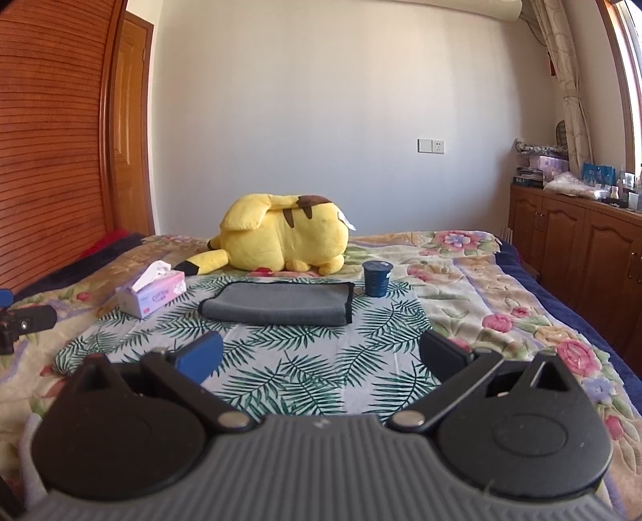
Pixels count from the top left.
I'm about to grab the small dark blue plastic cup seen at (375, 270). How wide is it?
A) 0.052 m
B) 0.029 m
A)
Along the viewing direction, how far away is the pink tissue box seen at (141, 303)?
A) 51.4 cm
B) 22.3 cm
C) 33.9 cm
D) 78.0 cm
A)
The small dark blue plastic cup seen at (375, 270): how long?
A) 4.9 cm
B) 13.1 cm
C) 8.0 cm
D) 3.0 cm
C)
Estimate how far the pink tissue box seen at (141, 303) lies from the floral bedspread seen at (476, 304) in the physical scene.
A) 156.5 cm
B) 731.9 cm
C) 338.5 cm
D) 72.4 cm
D)
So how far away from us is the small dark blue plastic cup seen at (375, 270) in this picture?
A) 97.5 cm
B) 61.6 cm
B)
